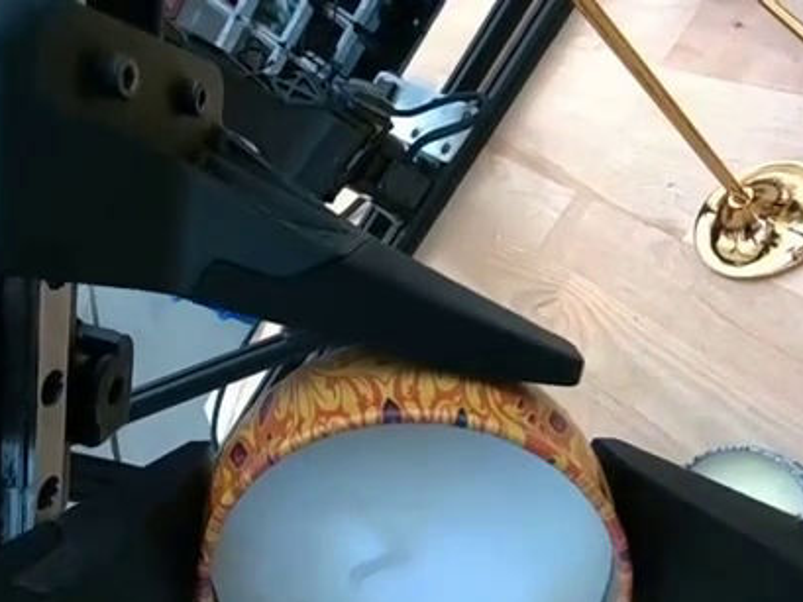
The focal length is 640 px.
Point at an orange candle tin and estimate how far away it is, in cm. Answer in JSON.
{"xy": [411, 540], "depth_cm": 9.0}
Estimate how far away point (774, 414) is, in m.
0.308
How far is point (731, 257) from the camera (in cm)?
34.3
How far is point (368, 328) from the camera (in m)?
0.083
